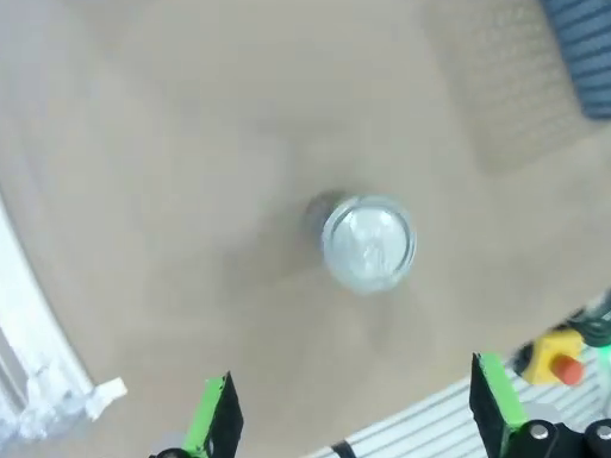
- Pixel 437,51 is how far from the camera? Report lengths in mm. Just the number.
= 369
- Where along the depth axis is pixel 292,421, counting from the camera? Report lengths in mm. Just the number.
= 403
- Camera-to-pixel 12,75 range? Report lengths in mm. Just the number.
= 339
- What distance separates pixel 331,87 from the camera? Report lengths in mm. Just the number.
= 367
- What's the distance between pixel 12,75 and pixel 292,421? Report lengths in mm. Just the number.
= 448
